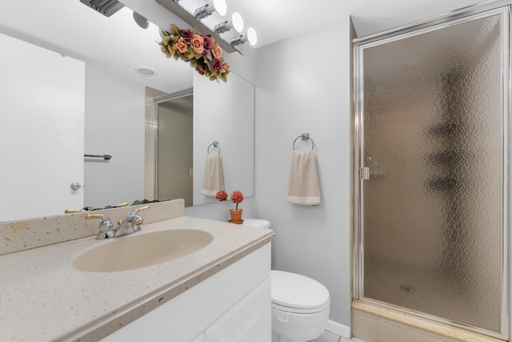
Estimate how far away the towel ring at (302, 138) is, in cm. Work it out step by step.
Opposite edges: (292, 143), (314, 143)
Physical size ≈ 16.2 cm
Apparent size = 314 - 292 = 22 px
Focal length ≈ 220 px
Depth = focal length · physical size / apparent size = 220 · 16.2 / 22 = 162.0 cm
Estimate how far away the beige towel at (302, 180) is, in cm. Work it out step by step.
Opposite edges: (304, 150), (304, 205)
Physical size ≈ 39.5 cm
Apparent size = 205 - 150 = 55 px
Depth = focal length · physical size / apparent size = 220 · 39.5 / 55 = 158.0 cm
